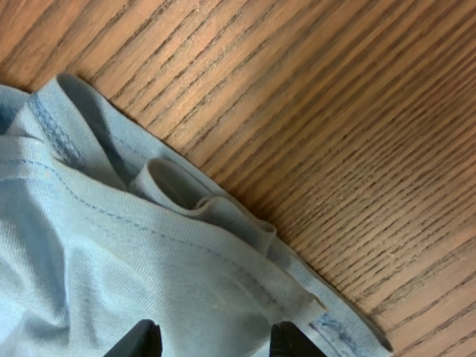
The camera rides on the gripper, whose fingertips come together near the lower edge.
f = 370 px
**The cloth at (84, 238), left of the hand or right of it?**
left

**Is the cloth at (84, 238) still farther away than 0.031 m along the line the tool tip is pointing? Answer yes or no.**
yes

